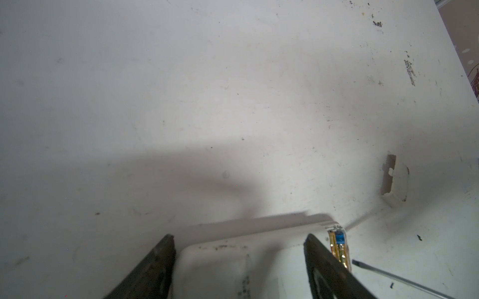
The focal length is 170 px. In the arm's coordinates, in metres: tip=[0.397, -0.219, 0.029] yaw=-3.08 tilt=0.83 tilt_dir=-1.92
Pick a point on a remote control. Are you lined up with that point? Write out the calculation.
Remote control: at (233, 266)
Spot straight below the gripper: (234, 241)
Offset right in the picture: about -0.001 m
Offset up in the picture: about -0.012 m
Picture right, in the arm's axes = (cos(yaw), sin(yaw)) = (cos(-3.08), sin(-3.08)) = (-0.998, -0.062)
Picture up, in the arm's axes = (-sin(yaw), cos(yaw)) = (0.062, -0.998)
Move = offset right * picture right + offset up * picture up = -0.001 * (-0.998, -0.062) + (-0.012) * (0.062, -0.998) = (0.000, 0.012) m
Goal = tip + move = (0.397, -0.219) + (0.000, 0.012) = (0.397, -0.207) m
Length of the move = sqrt(0.000^2 + 0.012^2) = 0.012 m
Lined up (within 0.02 m)? 0.012 < 0.02, so yes
